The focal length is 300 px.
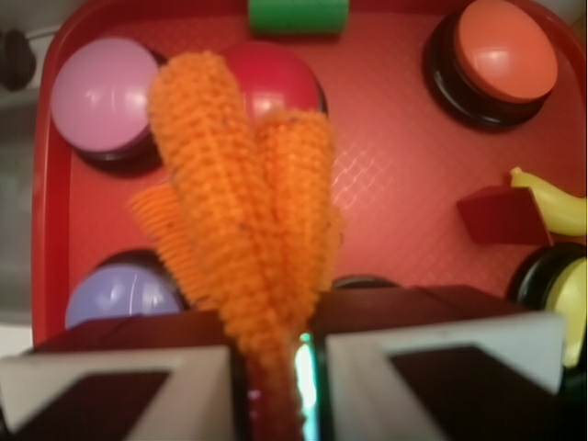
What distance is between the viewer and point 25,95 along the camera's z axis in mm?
205

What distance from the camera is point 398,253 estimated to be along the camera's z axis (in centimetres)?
19.1

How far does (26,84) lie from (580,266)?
0.388m

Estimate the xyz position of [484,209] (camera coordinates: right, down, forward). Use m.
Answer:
(0.117, -0.009, 0.167)

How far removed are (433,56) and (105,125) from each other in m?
0.206

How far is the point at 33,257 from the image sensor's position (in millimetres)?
177

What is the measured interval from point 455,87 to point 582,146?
11.3 centimetres

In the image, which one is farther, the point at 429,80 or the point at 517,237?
the point at 429,80

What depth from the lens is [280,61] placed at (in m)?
0.165

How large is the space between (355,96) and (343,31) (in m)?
0.048

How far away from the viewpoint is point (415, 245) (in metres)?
0.191

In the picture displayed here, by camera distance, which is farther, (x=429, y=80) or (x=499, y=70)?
(x=429, y=80)

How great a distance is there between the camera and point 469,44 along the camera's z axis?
0.163m

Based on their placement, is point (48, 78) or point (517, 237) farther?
point (48, 78)

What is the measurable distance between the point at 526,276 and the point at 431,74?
14.2cm

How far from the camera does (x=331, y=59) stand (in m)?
0.200

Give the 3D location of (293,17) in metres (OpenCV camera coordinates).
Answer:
(0.009, -0.129, 0.182)

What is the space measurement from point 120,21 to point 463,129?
0.249 m

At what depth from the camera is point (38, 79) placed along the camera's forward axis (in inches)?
8.08

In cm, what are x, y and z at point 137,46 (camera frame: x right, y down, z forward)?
(-8.4, -10.5, 17.1)

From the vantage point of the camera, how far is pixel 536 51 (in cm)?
16.2
